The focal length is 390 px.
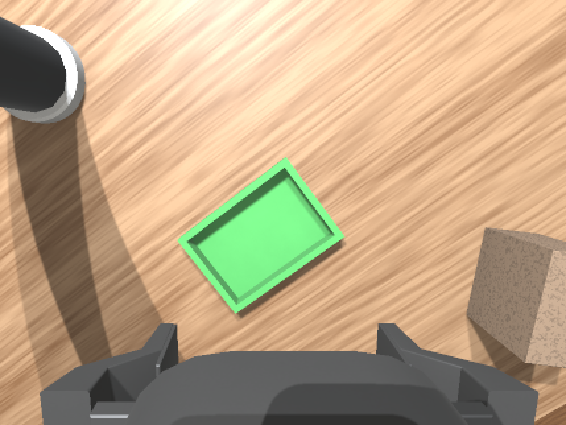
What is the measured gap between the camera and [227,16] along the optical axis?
37.7 centimetres

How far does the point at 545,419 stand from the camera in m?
0.82

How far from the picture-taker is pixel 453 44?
0.39 meters

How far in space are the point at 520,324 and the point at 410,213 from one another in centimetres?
13.4

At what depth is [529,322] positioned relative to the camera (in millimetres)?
335

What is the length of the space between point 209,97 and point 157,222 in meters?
0.14

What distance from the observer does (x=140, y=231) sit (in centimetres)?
40.5

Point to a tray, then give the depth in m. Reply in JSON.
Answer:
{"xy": [260, 235], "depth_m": 0.407}

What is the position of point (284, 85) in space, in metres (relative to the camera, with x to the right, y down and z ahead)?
(-0.001, -0.126, 0.389)

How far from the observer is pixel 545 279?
0.32m

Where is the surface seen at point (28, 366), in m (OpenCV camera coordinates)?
(-0.296, 0.177, 0.423)

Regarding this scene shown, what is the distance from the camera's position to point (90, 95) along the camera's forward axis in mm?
382

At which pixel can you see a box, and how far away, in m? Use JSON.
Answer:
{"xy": [542, 297], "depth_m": 0.325}

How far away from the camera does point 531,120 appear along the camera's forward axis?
15.86 inches

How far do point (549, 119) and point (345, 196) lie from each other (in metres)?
0.21
